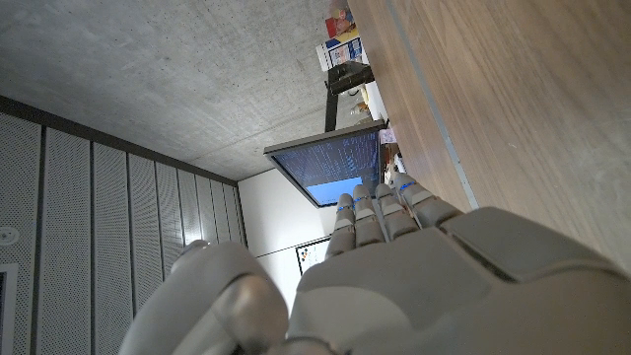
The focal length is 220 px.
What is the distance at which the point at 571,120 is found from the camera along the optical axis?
0.417ft

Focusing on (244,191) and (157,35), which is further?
(244,191)

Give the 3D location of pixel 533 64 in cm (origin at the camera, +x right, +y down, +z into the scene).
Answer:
(13.9, -7.3, 14.0)

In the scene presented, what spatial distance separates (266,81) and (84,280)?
1355 mm

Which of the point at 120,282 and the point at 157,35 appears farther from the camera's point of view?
the point at 120,282

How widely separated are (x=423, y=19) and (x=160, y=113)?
1.55m

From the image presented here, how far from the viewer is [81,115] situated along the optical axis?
121.2 cm

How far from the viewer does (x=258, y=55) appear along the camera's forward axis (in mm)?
1148

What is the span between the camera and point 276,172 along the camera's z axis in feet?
8.35

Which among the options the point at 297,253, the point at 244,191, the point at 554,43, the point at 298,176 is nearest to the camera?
the point at 554,43

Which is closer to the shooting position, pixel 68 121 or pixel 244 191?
pixel 68 121

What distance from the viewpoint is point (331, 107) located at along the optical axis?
909 millimetres

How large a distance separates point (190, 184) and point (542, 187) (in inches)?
85.91

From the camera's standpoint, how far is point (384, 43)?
433 mm

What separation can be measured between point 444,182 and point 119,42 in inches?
51.39

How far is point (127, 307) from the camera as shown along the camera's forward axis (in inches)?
48.24

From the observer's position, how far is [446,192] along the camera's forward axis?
0.34m

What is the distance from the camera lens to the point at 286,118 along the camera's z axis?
5.609 feet

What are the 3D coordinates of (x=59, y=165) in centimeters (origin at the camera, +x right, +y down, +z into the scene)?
(-134.0, -11.2, 114.0)

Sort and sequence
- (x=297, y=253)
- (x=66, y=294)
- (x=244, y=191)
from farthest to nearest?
(x=244, y=191) > (x=297, y=253) > (x=66, y=294)

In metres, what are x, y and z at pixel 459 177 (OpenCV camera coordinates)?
(0.183, -0.013, 0.279)

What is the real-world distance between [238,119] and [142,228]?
916 mm

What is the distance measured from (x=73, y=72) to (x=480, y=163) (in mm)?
1541
